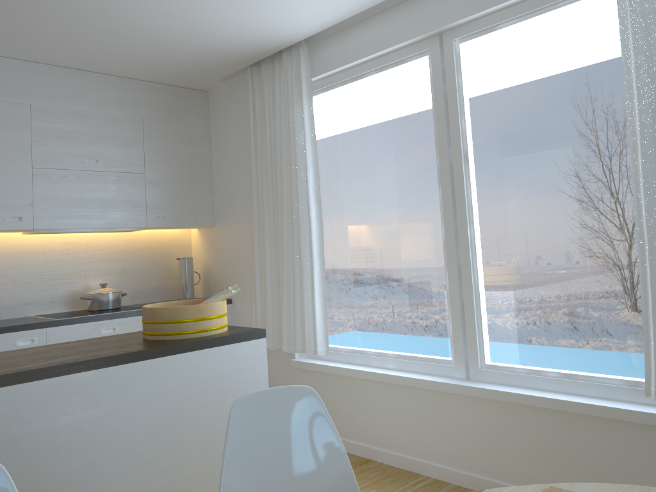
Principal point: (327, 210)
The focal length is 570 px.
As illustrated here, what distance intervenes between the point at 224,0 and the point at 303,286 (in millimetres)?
1826

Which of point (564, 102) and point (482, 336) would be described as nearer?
point (564, 102)

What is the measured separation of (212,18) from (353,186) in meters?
1.35

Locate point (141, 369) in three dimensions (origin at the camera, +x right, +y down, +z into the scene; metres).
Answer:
(-0.71, 0.60, 2.15)

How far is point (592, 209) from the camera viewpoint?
261 cm

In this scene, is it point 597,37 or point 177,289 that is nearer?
point 597,37

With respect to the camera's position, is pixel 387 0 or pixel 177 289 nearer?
pixel 387 0

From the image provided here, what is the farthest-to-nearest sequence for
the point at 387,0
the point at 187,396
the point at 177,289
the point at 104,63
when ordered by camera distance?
1. the point at 177,289
2. the point at 104,63
3. the point at 387,0
4. the point at 187,396

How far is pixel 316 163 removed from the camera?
12.5 feet

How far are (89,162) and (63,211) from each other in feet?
1.35

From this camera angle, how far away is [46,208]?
3.85 meters

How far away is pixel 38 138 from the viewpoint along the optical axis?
3860 millimetres

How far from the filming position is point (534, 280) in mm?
2815

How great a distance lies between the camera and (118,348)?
2.23m

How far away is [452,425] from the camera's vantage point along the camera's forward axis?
3.05 metres

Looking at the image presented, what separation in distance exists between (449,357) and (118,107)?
117 inches

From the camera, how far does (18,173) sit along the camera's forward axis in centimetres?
375

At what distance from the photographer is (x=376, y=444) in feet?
11.3

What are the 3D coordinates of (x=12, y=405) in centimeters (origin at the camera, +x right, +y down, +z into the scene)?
(-102, 63, 184)

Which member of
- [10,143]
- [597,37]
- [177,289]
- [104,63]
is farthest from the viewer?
[177,289]

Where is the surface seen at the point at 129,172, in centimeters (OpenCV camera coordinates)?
(-150, -29, 428)

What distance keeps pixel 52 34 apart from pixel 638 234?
3.38 m

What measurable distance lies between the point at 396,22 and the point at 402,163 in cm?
82
